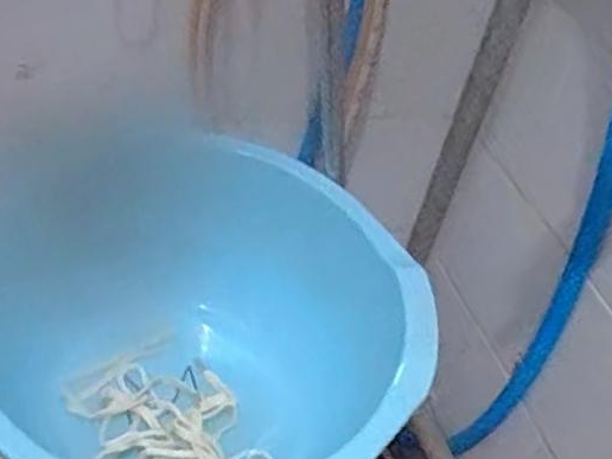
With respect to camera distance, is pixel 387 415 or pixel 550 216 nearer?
pixel 387 415

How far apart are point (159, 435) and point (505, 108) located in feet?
1.435

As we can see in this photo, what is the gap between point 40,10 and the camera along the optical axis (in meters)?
0.669

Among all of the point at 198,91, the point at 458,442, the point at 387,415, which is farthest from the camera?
the point at 458,442

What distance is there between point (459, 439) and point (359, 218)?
32.6 centimetres

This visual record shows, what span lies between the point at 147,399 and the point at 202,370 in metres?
0.062

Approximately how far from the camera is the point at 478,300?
80.7 cm

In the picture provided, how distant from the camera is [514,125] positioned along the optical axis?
0.752 meters

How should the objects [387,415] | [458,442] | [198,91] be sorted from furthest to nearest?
[458,442] > [198,91] > [387,415]

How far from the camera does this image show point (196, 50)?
683mm

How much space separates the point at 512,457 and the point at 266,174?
36.4 centimetres

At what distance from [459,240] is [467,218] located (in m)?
0.025

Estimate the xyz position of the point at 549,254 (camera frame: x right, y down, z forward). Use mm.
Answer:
(220, 26, 745)

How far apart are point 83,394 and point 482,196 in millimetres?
433

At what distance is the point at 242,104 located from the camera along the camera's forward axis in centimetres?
73.5

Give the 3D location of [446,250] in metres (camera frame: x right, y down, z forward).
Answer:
(0.143, 0.025, 0.827)

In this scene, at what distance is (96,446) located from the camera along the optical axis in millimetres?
589

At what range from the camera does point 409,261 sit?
59.8 cm

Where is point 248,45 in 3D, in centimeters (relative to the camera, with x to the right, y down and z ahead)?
(-5.4, -16.3, 70.0)

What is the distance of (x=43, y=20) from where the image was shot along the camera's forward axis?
69.1 cm

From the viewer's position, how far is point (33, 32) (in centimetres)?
70.8

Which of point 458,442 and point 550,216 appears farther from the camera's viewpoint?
point 458,442
